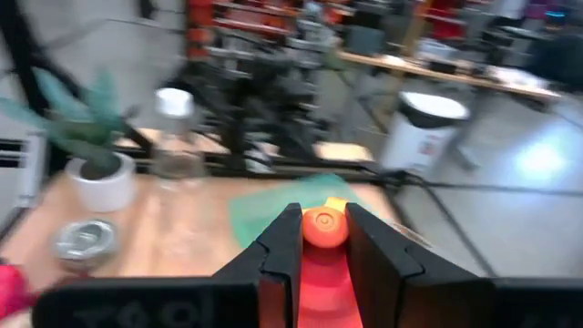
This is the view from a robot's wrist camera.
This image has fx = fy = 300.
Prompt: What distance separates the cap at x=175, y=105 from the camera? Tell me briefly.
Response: 34.6 centimeters from the camera.

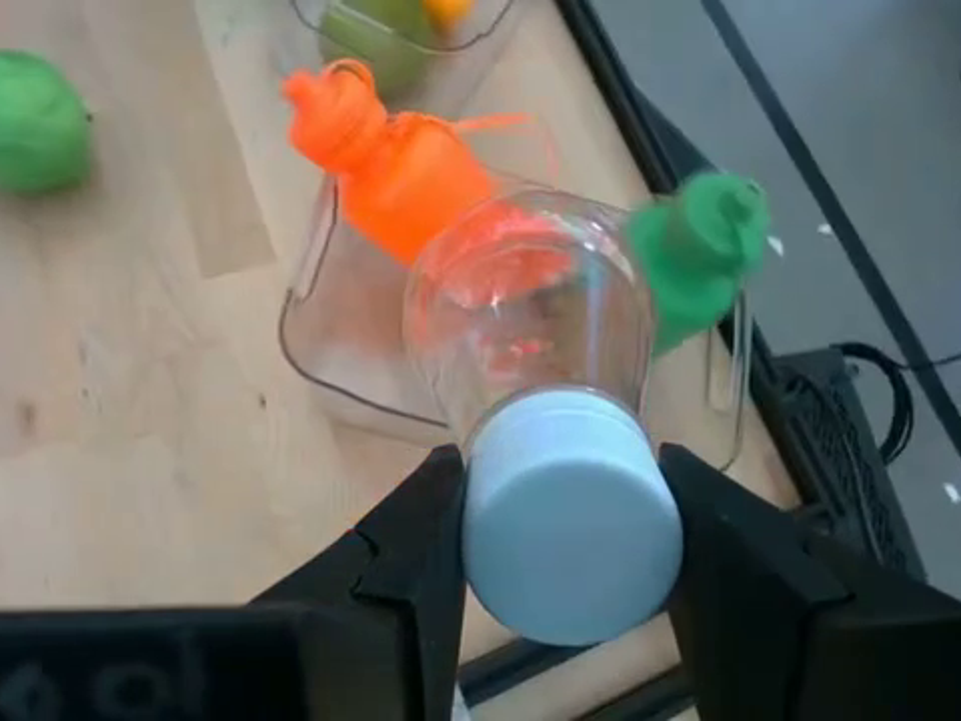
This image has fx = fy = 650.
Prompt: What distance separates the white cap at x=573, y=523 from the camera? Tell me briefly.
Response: 8.4 centimeters from the camera.

